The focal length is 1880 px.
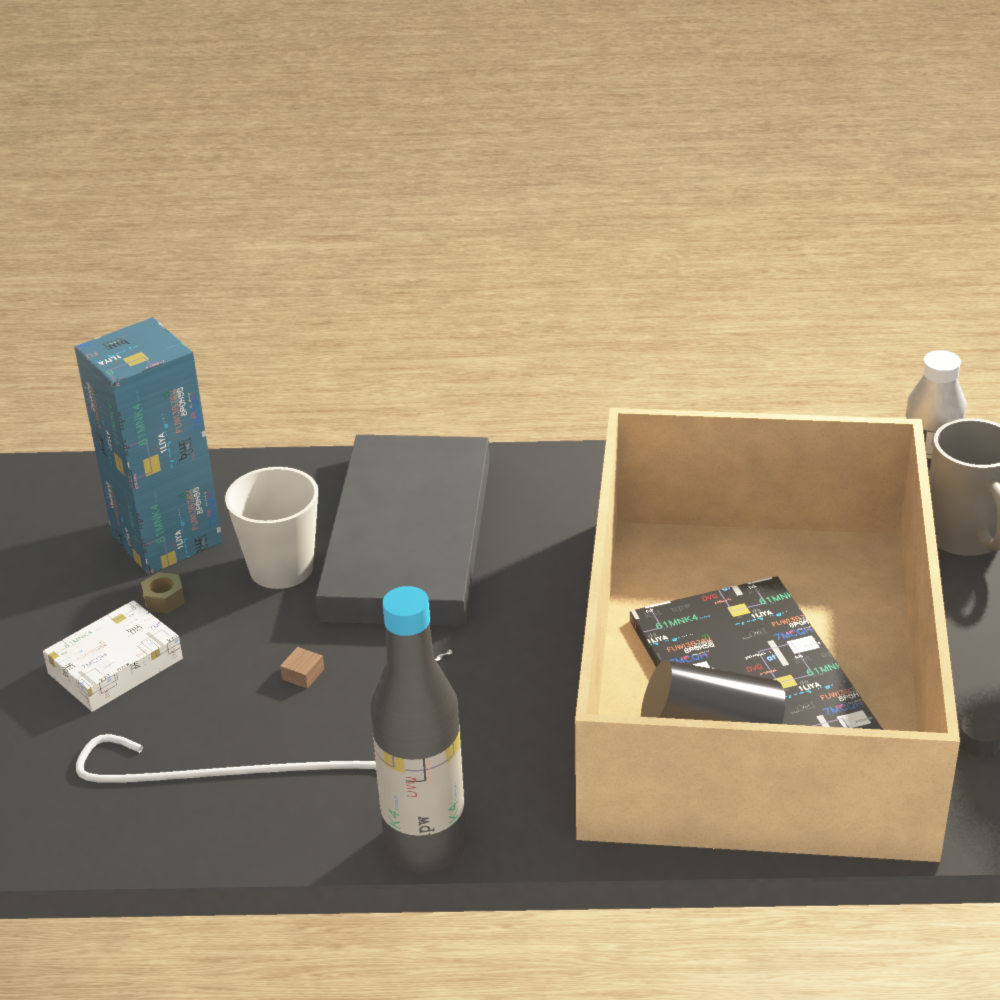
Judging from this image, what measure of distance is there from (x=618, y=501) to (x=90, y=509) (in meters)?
0.479

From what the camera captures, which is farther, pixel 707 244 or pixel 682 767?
pixel 707 244

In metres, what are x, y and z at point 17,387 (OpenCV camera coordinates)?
(-0.797, -0.186, 3.099)

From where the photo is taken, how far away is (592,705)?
137.4 cm

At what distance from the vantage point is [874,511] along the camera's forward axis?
1.619 meters

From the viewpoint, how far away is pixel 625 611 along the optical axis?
61.46 inches

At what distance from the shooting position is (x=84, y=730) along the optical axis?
1473mm

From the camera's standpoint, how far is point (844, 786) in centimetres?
130.3

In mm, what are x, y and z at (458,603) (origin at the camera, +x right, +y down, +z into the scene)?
(-34, 85, 1541)

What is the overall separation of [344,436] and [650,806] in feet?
5.543

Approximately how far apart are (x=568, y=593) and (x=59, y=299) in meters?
1.972

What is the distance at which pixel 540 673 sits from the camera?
1.509 metres

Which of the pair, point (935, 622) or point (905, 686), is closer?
point (935, 622)

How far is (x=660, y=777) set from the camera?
1318mm

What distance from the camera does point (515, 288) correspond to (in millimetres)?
3300

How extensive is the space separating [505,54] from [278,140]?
1.962ft

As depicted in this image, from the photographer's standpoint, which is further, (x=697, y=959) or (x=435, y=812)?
(x=697, y=959)
